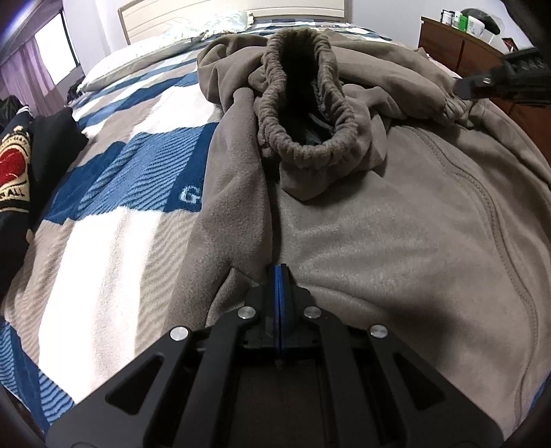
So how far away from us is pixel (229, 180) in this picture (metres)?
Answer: 0.104 m.
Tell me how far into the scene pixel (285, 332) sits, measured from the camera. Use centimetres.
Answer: 6.7 cm.
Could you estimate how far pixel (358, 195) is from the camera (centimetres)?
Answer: 11.8 cm.
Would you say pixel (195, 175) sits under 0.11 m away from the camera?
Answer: Nope.
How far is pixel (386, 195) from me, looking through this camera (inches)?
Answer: 4.4 in.
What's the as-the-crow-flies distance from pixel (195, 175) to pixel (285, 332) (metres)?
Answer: 0.142 m.
